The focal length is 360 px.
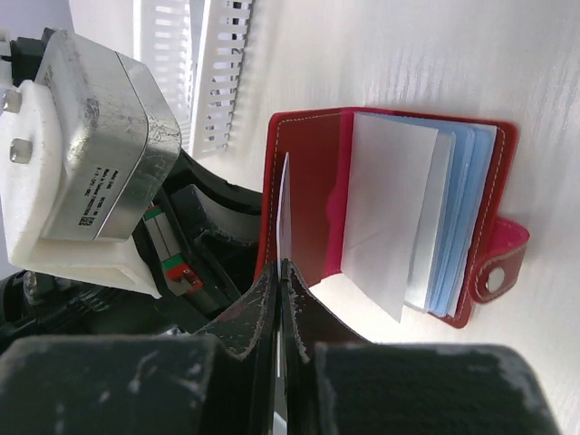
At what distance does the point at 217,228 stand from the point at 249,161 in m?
0.16

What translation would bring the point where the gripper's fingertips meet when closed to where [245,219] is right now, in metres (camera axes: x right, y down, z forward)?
(-0.017, -0.020, 0.016)

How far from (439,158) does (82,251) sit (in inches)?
5.20

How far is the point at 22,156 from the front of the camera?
0.247 feet

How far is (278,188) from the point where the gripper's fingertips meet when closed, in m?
0.03

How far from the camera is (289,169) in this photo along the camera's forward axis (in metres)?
0.15

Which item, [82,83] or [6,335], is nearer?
[82,83]

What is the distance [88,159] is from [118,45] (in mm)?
433

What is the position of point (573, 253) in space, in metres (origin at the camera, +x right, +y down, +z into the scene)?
(0.114, 0.013, 0.141)

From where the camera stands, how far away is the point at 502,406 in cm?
3.0

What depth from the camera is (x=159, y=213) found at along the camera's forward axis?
0.13 meters

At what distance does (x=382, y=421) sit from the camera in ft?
0.09

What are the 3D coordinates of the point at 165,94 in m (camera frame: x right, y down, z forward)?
(-0.117, -0.118, 0.331)

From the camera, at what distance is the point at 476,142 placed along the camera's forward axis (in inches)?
5.68

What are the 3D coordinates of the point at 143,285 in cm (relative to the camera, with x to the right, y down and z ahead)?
(-4.9, 2.2, 11.9)

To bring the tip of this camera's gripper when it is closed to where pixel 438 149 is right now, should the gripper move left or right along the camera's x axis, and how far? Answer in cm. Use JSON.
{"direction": "right", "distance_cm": 6.4}

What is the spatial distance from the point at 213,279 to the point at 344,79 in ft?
0.44

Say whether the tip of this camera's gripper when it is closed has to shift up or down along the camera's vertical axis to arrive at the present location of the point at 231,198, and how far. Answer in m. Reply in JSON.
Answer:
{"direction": "up", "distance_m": 0.031}

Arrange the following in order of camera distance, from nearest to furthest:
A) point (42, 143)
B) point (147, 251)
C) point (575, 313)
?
point (42, 143), point (147, 251), point (575, 313)

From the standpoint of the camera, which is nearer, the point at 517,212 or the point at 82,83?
the point at 82,83

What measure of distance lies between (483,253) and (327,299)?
12.9 centimetres

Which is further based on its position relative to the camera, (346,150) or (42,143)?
(346,150)

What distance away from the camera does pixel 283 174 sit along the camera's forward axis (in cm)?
14.7

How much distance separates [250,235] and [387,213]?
6.5 centimetres

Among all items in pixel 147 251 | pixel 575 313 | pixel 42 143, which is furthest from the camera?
pixel 575 313

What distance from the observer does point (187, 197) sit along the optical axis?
13.3 cm

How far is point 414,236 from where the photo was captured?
0.16 m
